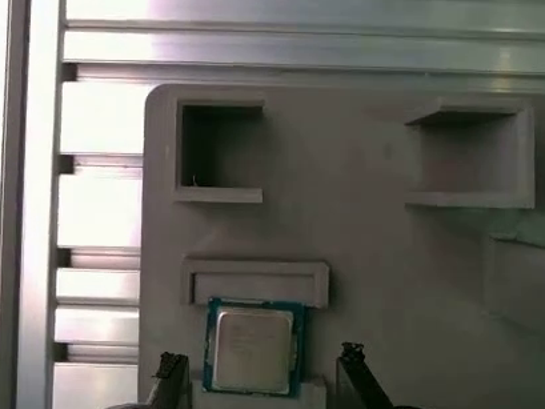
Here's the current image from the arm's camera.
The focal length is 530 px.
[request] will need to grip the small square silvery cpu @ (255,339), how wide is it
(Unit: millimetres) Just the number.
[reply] 38
